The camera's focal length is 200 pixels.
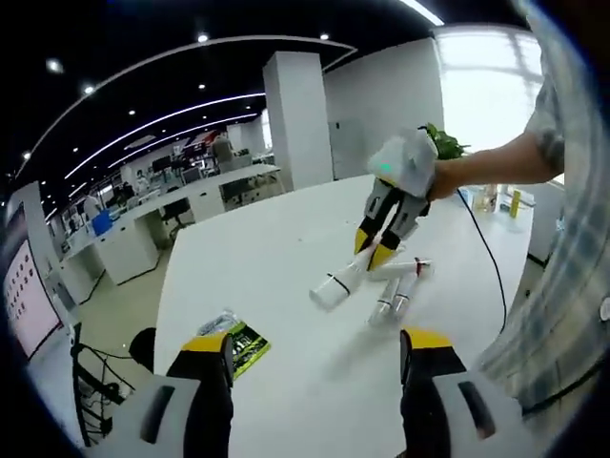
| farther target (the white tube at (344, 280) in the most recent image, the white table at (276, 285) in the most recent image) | white table |
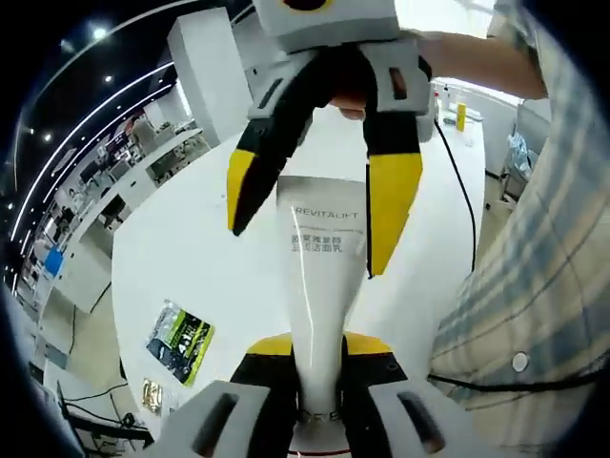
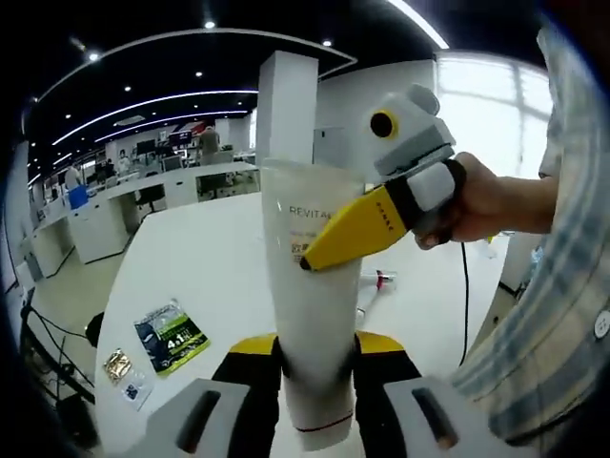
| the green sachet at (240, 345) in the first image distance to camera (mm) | 324 |
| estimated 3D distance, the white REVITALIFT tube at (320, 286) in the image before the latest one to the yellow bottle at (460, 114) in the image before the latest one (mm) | 977 |
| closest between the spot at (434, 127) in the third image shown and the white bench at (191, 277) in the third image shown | spot at (434, 127) in the third image shown |
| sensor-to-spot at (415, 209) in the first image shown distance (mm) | 241 |
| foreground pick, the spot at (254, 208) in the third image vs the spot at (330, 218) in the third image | spot at (330, 218) in the third image |
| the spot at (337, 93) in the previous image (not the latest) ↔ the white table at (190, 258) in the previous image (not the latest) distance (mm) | 415 |
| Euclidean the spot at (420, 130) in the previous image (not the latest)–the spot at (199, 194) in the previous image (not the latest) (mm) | 655 |
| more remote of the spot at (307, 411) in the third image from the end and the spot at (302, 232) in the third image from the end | spot at (302, 232) in the third image from the end |
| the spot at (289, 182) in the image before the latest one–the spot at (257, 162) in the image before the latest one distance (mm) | 23 |
